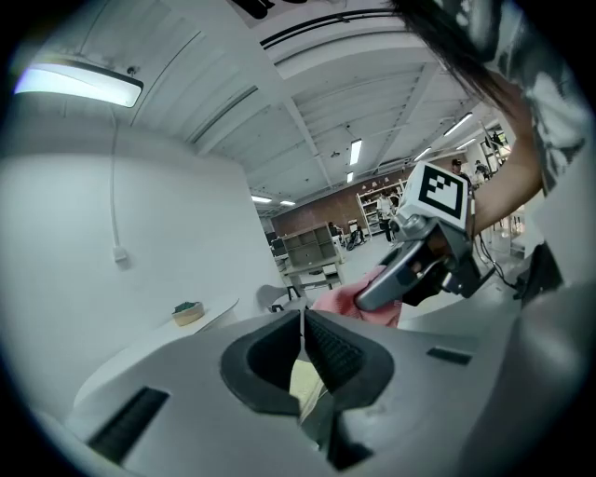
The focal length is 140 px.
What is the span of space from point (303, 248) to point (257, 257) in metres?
0.91

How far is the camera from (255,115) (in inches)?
59.27

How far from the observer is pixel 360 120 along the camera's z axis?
208.6cm

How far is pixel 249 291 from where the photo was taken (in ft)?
5.50

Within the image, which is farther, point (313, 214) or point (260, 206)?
point (313, 214)

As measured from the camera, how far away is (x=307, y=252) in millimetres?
2611

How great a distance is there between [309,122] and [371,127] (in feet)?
4.90

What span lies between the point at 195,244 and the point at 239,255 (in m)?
0.61

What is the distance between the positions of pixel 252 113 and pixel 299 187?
3.53m

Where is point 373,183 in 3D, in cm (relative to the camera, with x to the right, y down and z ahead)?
(270.0, -196.4, 451.8)

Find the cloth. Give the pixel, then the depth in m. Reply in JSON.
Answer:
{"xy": [346, 304], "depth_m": 0.159}

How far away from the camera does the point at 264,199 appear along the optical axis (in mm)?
3814

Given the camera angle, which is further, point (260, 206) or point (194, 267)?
point (260, 206)

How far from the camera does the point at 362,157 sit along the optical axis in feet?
12.79

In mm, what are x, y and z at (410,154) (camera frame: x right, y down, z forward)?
(4269, -3238, 4064)

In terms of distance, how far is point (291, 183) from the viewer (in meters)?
4.33

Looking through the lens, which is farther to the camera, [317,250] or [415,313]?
[317,250]

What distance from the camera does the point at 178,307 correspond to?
68.3 cm
